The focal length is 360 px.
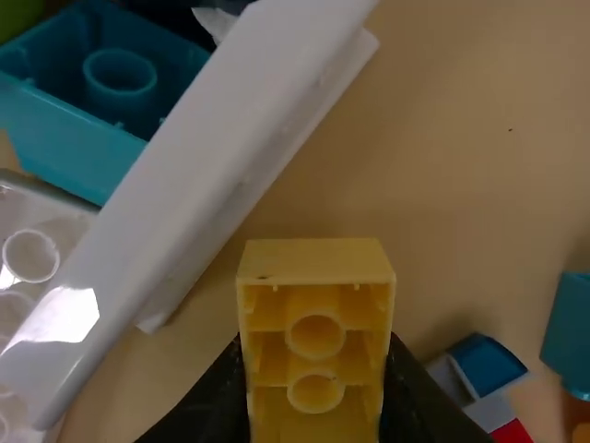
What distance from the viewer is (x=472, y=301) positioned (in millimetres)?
107

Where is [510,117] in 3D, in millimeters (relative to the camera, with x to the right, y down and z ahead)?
(57, -29, 98)

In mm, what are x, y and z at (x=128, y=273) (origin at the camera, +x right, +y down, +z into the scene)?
(-32, 9, 66)

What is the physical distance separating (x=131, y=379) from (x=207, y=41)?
0.10 metres

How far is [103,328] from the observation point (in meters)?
0.07

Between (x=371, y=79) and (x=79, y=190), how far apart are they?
0.07m

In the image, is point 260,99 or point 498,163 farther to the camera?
point 498,163

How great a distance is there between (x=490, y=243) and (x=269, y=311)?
0.223ft

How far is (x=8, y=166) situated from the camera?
0.09m

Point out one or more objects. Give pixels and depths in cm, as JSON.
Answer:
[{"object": "yellow block", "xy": [316, 264], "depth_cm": 8.1}, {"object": "teal block", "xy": [83, 137], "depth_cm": 7.3}]

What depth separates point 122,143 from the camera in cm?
7.3

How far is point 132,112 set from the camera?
0.08 meters

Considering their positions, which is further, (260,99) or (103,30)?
(103,30)

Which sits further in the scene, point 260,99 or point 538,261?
point 538,261

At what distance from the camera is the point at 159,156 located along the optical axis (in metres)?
0.06

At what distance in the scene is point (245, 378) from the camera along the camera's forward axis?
79 mm

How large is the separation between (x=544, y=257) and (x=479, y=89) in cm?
5.3

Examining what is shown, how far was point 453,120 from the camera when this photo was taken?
97mm
